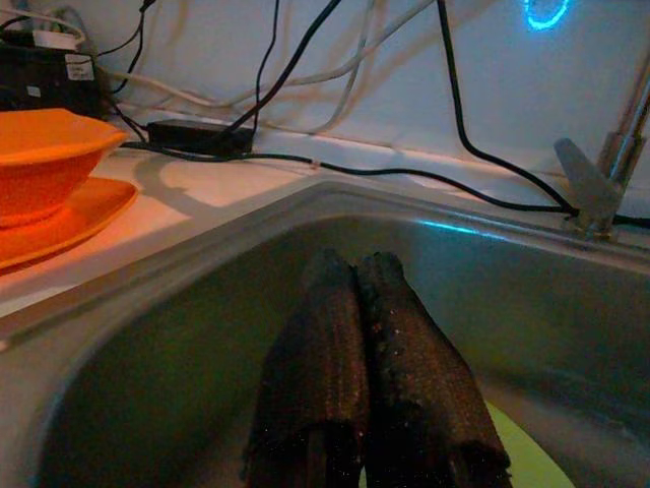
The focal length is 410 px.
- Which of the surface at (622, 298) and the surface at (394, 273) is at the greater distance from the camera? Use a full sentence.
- Comparing the surface at (394, 273) and the surface at (622, 298), the more distant object is the surface at (622, 298).
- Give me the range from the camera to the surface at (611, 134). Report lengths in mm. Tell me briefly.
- The surface at (611, 134) is at a depth of 331 mm.
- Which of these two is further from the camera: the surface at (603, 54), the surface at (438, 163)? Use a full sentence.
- As for the surface at (603, 54) and the surface at (438, 163), the farther away is the surface at (438, 163).
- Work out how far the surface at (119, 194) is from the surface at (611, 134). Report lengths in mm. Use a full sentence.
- The surface at (119, 194) and the surface at (611, 134) are 398 mm apart.
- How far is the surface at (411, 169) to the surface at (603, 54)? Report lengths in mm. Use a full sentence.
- In the real scene, the surface at (411, 169) and the surface at (603, 54) are separated by 193 mm, point to point.
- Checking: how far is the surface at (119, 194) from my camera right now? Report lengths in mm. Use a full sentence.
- The camera sees the surface at (119, 194) at a depth of 307 mm.
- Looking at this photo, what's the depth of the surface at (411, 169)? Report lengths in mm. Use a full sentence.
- The range from the camera to the surface at (411, 169) is 443 mm.
